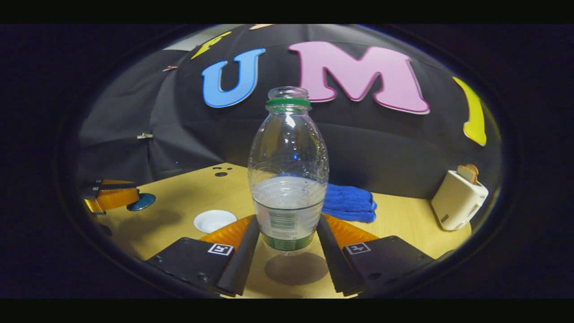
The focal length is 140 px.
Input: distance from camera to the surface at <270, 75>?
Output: 31.8 cm
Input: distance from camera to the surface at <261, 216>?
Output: 11.0 cm
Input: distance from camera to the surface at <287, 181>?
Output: 9.2 cm
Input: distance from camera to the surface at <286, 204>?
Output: 9.6 cm
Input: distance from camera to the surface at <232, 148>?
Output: 57.6 cm
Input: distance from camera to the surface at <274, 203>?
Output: 9.7 cm
